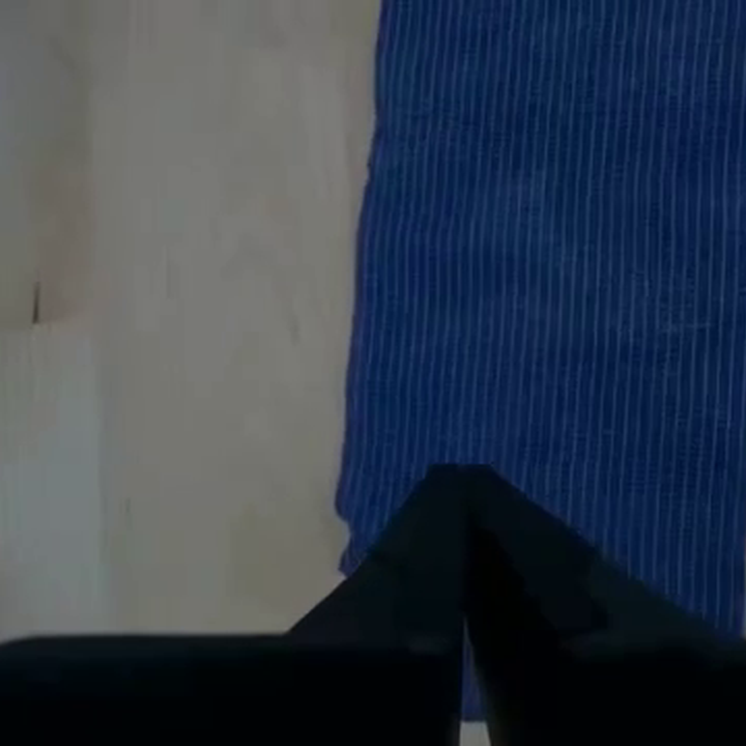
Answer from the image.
how should u move the fingers to reach the cloth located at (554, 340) (side, height, depth)
right 2.9 cm, then up 0.5 cm, then forward 6.7 cm

